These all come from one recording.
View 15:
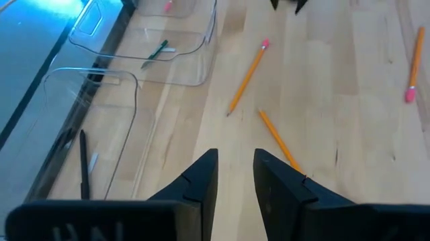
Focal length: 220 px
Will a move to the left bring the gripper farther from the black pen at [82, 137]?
No.

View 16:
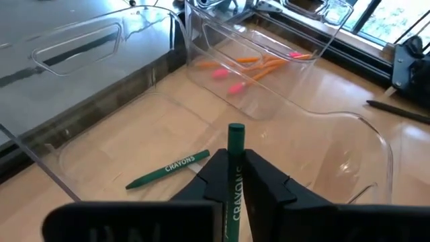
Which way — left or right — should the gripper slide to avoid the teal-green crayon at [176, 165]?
Right.

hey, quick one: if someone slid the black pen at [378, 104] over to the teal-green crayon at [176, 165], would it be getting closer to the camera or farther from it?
Closer.

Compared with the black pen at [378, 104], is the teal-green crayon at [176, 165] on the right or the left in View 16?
Left.

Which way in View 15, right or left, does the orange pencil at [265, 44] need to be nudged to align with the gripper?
Left.

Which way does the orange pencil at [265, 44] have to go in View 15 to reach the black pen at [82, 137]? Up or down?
Down.

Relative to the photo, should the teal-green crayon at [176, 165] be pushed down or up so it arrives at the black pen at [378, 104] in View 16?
Up.

